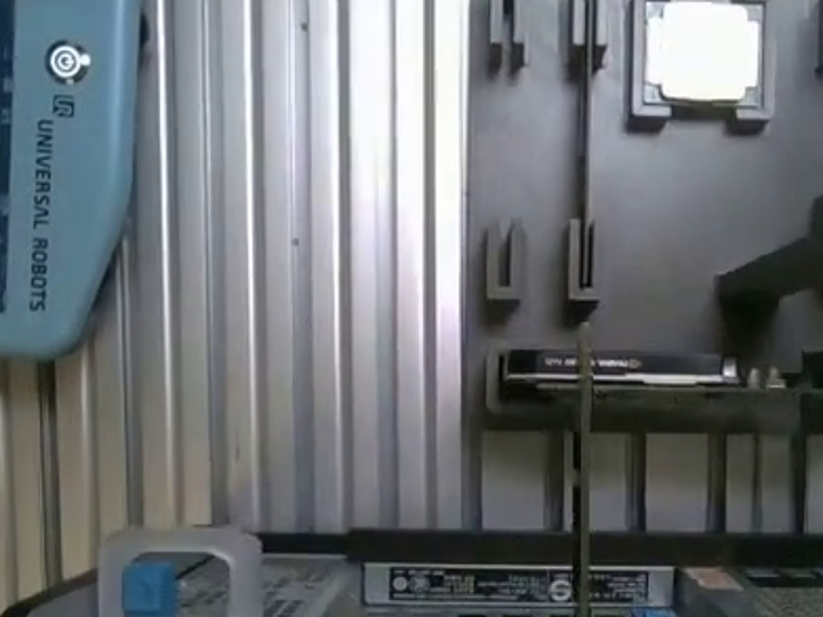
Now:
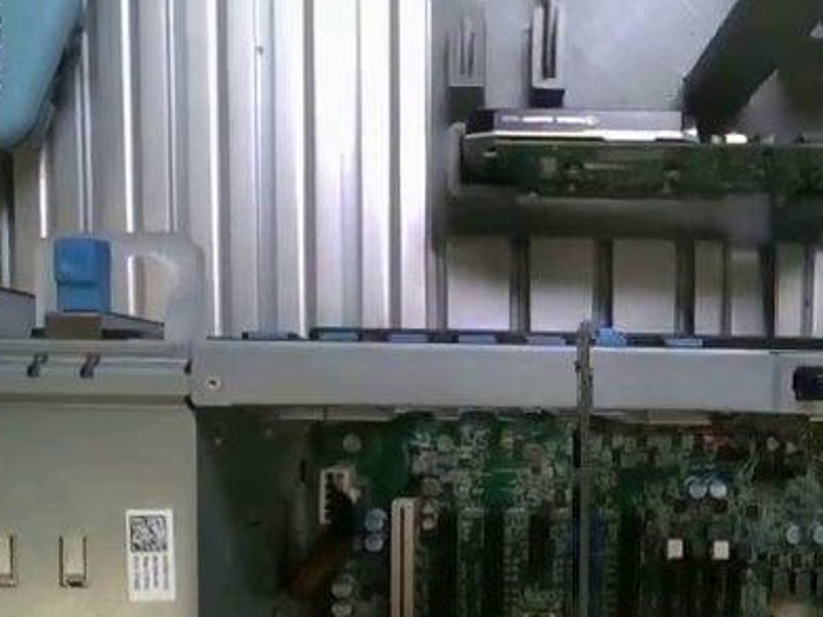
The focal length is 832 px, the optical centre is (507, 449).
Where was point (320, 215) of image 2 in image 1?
[358, 411]
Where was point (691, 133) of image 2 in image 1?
[730, 374]
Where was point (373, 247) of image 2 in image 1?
[409, 440]
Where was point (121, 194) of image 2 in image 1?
[160, 390]
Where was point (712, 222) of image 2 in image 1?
[744, 417]
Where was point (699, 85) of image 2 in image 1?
[735, 293]
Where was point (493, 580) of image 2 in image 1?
out of view
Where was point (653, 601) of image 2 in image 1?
out of view
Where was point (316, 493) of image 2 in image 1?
out of view
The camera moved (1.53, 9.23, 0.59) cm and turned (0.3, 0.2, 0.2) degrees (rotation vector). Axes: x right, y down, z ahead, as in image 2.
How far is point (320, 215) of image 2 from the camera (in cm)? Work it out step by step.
In image 1: (358, 411)
Lens distortion: small
With the camera's turn undone = (358, 411) rotated by (-0.3, -0.2, -0.2) degrees = (355, 416)
Shift in y = 416 - 215 = 201 px
Pixels from centre = 416 - 449 = -33 px
Depth = (focal length * move down - pixels from centre * move ahead) / shift = (832 * 9.23 - (-33) * 0.59) / 201 = (7679.36 - (-19.47)) / 201 = 7698.83 / 201 = 38.3 cm
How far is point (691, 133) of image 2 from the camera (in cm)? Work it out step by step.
In image 1: (730, 374)
Lens distortion: small
With the camera's turn undone = (730, 374) rotated by (-0.3, -0.2, -0.2) degrees = (727, 378)
Shift in y = 378 - 133 = 245 px
Pixels from centre = 378 - 449 = -71 px
Depth = (focal length * move down - pixels from centre * move ahead) / shift = (832 * 9.23 - (-71) * 0.59) / 245 = (7679.36 - (-41.89)) / 245 = 7721.25 / 245 = 31.5 cm
